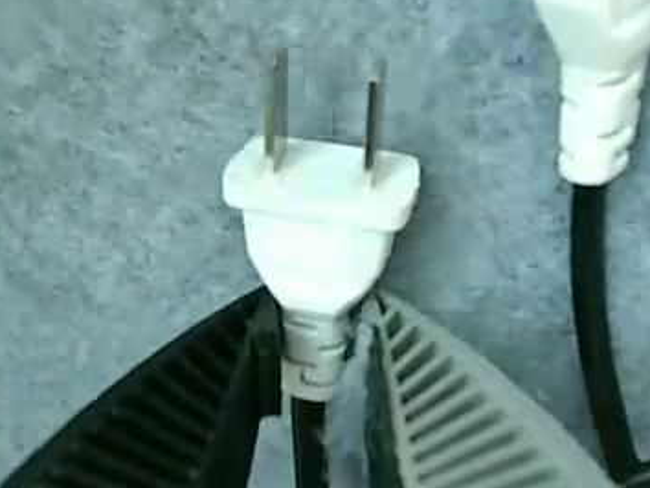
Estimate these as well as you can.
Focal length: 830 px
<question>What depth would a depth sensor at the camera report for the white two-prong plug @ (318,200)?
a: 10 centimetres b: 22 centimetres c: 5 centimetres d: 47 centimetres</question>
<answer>a: 10 centimetres</answer>
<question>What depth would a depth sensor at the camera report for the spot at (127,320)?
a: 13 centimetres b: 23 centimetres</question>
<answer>a: 13 centimetres</answer>
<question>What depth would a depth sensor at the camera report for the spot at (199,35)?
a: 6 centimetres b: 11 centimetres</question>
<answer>b: 11 centimetres</answer>
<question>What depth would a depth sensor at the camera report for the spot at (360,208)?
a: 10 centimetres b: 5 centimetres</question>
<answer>a: 10 centimetres</answer>
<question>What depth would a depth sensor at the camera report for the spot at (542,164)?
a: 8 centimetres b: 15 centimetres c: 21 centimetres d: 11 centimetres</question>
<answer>d: 11 centimetres</answer>
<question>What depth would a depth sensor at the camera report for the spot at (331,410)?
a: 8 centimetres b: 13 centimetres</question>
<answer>b: 13 centimetres</answer>
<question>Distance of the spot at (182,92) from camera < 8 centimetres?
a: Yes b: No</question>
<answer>b: No</answer>
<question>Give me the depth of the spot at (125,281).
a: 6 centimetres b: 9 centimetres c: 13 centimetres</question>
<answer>c: 13 centimetres</answer>
